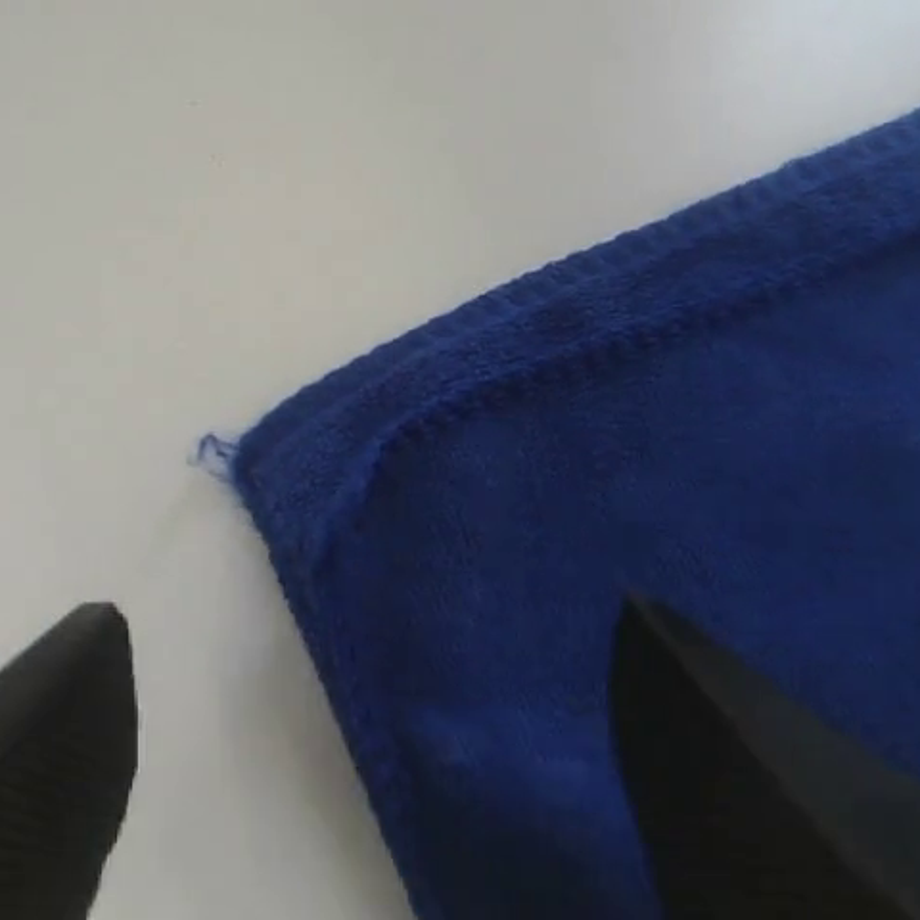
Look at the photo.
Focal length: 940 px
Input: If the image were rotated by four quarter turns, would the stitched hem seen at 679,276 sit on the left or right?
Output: right
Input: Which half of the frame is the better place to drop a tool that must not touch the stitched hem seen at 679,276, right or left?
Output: left
